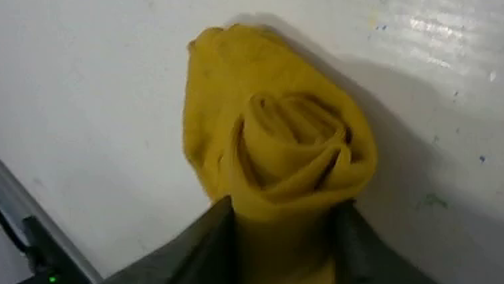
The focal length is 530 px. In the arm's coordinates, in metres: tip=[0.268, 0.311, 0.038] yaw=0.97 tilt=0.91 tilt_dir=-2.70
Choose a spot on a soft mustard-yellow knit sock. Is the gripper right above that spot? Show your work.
Soft mustard-yellow knit sock: at (276, 141)
Going straight down, the gripper lands at: (284, 211)
Gap right in the image: about 0.001 m
Gap up in the image: about 0.024 m
Image right, in the arm's axes = (cos(yaw), sin(yaw)) = (cos(0.97), sin(0.97)) = (0.565, 0.825)
Image up, in the arm's axes = (-sin(yaw), cos(yaw)) = (-0.825, 0.565)
Move = gap right * image right + gap up * image up = 0.001 * (0.565, 0.825) + 0.024 * (-0.825, 0.565) = (-0.019, 0.014) m
Target = tip + move = (0.268, 0.311) + (-0.019, 0.014) = (0.249, 0.325) m
Distance to move = sqrt((-0.019)^2 + 0.014^2) = 0.024 m
Lined up (within 0.02 m)? 0.024 >= 0.02, so no
